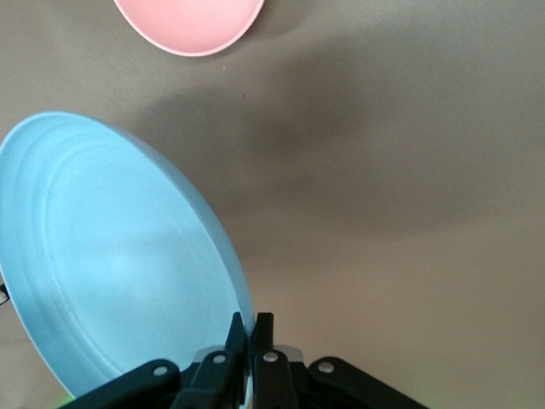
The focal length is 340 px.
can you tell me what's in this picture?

a black gripper is holding a light blue plate or shallow bowl by its rim over a plain greyish-beige surface, with part of a pink dish showing at the top.

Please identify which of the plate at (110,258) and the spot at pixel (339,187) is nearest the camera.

Between the plate at (110,258) and the spot at pixel (339,187), the lens is nearest to the plate at (110,258).

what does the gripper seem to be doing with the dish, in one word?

holding

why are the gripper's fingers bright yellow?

they aren't, they're black

